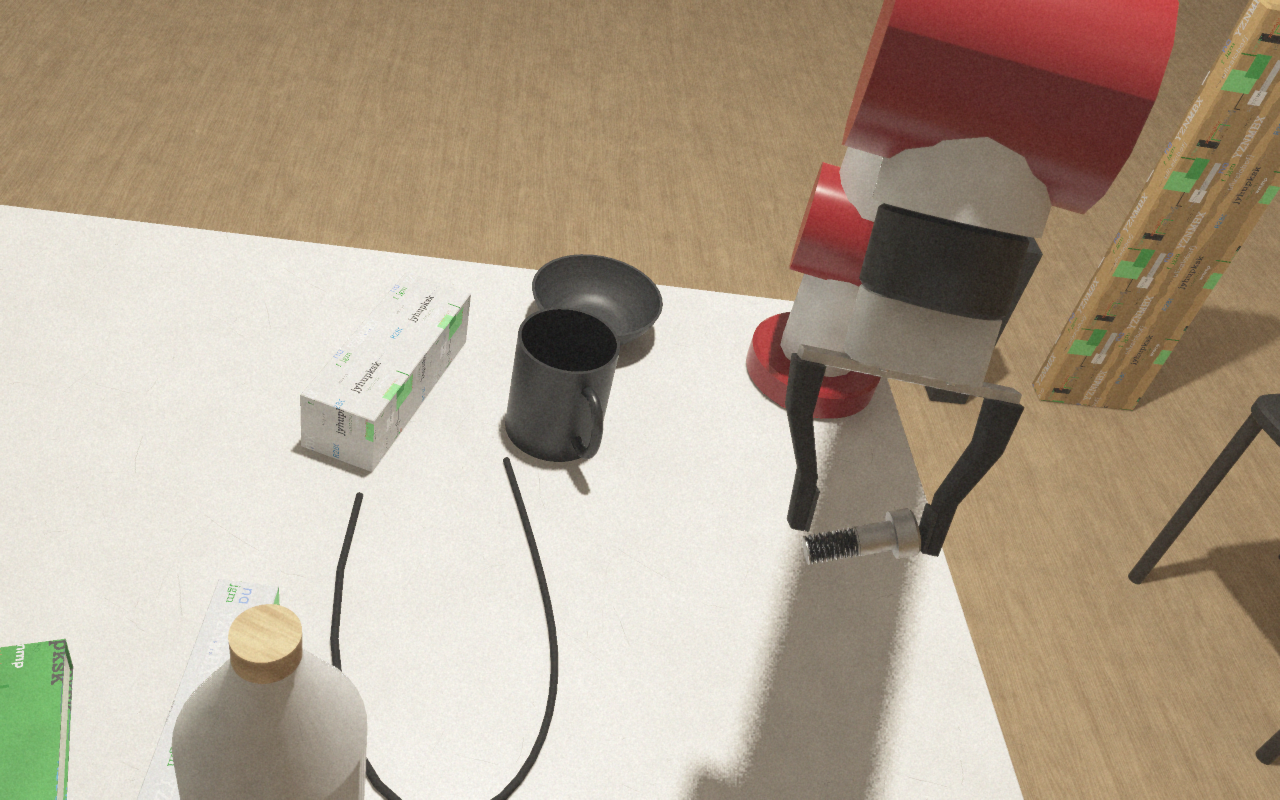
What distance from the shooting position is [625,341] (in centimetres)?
111.4

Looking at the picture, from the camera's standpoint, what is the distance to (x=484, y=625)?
0.868 metres

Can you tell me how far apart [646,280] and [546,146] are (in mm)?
1823

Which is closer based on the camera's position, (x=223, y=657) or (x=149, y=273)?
(x=223, y=657)

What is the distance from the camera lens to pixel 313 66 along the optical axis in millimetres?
2982

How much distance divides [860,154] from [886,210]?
19.13 inches

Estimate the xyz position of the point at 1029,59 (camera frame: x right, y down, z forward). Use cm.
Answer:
(16.3, -14.2, 46.2)

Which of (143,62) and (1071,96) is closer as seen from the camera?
(1071,96)

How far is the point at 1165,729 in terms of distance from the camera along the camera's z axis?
186.9 cm

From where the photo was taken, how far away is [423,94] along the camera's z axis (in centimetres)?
298.1

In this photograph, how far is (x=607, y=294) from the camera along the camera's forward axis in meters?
1.195

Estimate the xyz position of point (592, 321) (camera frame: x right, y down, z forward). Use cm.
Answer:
(-4.3, -7.2, 100.8)

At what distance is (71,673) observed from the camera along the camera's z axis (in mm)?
773

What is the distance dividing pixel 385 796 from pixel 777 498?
1.475ft

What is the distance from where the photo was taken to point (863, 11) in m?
4.024

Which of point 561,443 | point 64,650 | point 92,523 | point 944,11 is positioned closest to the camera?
point 944,11

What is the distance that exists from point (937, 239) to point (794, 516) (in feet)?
0.510
